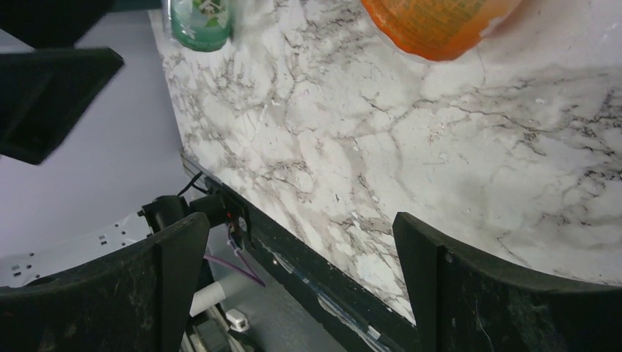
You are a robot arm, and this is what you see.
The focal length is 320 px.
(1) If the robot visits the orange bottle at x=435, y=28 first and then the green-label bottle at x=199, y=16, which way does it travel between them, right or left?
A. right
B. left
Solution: B.
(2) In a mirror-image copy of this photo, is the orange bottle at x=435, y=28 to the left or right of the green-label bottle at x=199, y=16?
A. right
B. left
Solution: B.
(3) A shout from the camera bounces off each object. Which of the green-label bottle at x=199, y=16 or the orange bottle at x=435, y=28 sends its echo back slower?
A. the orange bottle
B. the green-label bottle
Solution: B.
